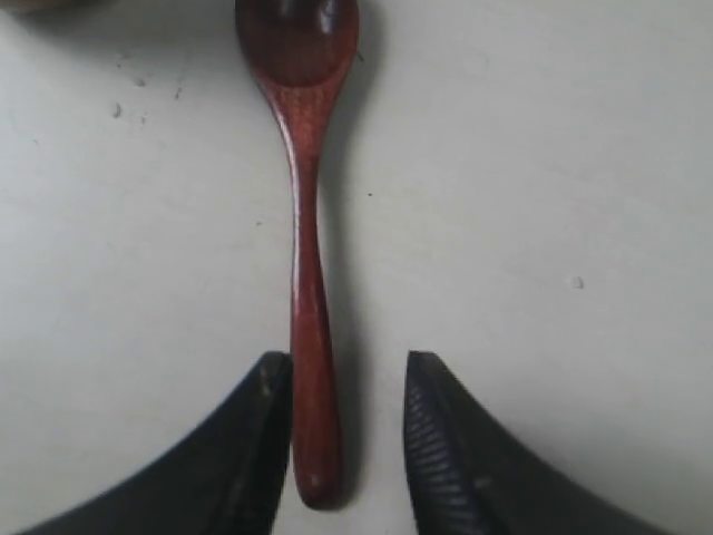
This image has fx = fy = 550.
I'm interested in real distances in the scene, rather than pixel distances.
1. Pixel (563, 149) is how far from pixel (203, 65)?
12.7 centimeters
2. 7 centimeters: is pixel (250, 65) farther than that from the camera? Answer yes or no.
Yes
3. What's the depth of pixel (257, 343) in this frame?
17.5 centimeters
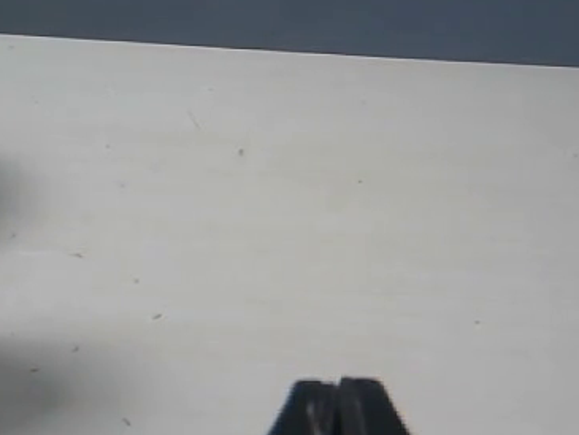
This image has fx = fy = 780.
4. Pixel (516, 335) is how far from pixel (513, 192)?
13.7 centimeters
5. 100 centimeters: is pixel (513, 192) farther than that from the camera? Answer yes or no.
No
6. What's the depth of pixel (516, 335) in this frame?
38.6 centimeters
